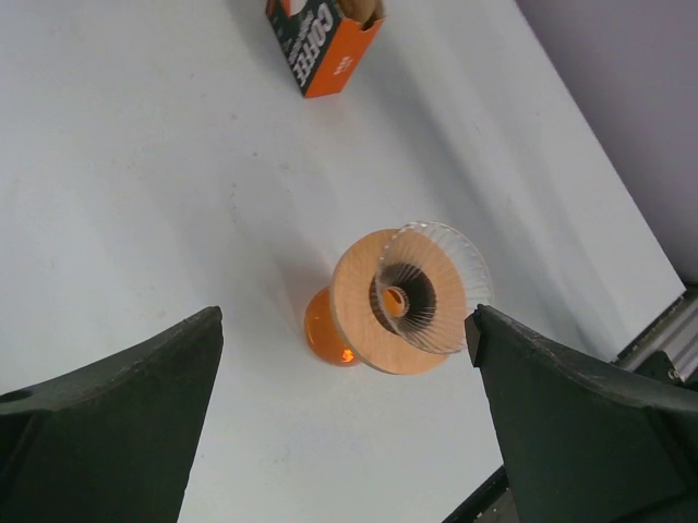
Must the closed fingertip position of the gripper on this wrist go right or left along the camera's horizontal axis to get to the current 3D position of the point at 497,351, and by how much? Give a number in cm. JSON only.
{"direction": "right", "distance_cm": 4.5}

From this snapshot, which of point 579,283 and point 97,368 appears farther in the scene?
point 579,283

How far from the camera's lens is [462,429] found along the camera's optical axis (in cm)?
49.4

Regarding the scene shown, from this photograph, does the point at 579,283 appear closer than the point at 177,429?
No

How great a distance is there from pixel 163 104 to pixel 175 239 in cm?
15.6

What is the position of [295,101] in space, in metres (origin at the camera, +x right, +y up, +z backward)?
(-0.072, 0.202, -0.526)

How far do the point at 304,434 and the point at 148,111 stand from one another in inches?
14.84

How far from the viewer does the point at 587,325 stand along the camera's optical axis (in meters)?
0.612

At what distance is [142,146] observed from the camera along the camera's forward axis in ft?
1.448

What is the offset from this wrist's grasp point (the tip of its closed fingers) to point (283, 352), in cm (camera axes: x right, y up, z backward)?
(-7.0, -7.3, -29.0)

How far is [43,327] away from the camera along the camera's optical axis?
0.368 meters

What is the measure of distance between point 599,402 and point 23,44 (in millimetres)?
568

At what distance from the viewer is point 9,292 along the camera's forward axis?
366mm

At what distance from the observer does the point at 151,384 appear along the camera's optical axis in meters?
0.096

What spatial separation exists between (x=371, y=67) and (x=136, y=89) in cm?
30.2

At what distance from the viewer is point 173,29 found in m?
0.490

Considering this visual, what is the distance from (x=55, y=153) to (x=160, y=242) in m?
0.130

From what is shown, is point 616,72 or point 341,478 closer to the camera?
point 341,478

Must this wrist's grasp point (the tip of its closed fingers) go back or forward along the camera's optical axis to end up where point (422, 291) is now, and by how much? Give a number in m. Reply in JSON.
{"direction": "forward", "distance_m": 0.198}

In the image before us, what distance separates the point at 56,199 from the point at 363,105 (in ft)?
1.214

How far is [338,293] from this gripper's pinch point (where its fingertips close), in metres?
0.176

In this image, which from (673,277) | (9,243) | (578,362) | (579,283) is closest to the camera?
(578,362)

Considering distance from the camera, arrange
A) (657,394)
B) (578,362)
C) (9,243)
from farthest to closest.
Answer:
(9,243) → (578,362) → (657,394)

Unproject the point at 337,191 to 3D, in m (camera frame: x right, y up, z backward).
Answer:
(-0.018, 0.088, -0.514)

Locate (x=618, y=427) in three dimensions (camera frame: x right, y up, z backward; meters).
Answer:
(0.044, -0.027, -0.069)

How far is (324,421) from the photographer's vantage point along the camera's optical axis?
1.434 ft

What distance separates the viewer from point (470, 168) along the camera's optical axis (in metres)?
0.606
